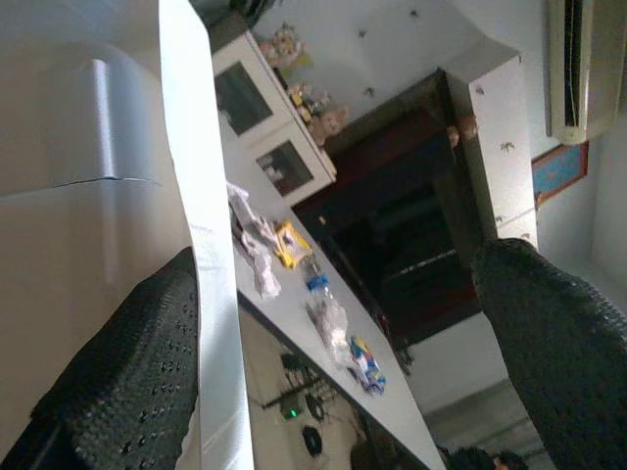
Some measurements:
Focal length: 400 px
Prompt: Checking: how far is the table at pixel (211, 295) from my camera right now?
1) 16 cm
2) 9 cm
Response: 2

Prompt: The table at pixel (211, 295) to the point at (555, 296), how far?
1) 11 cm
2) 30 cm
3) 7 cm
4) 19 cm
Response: 3

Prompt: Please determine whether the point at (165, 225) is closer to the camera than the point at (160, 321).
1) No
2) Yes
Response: 1

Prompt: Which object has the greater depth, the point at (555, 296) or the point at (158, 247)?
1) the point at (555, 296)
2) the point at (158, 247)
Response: 2

